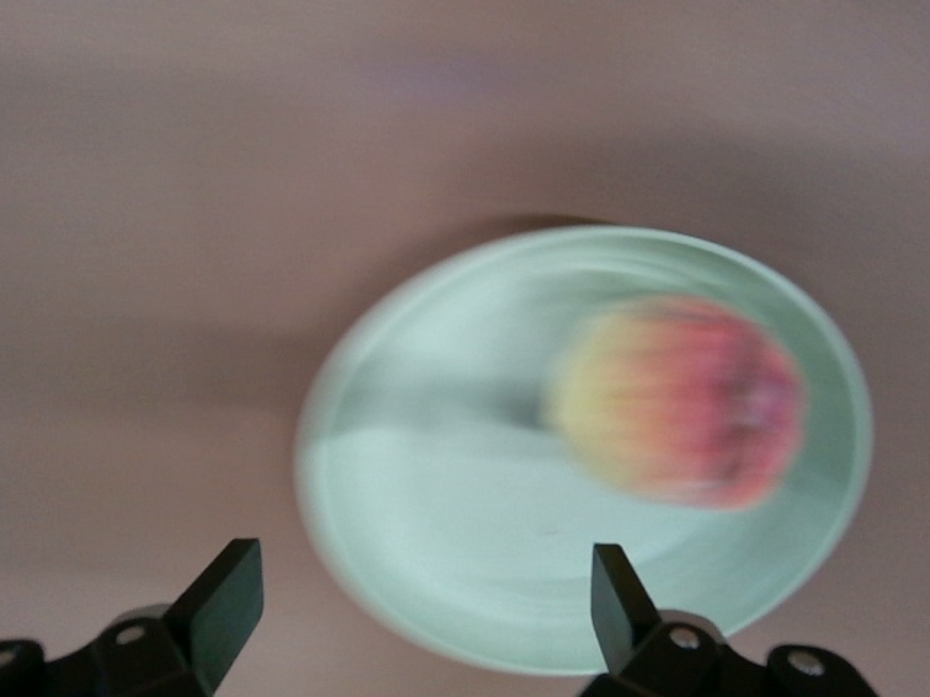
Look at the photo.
the green plate at (x=436, y=481) ahead of fingertips along the tool axis - 0.091 meters
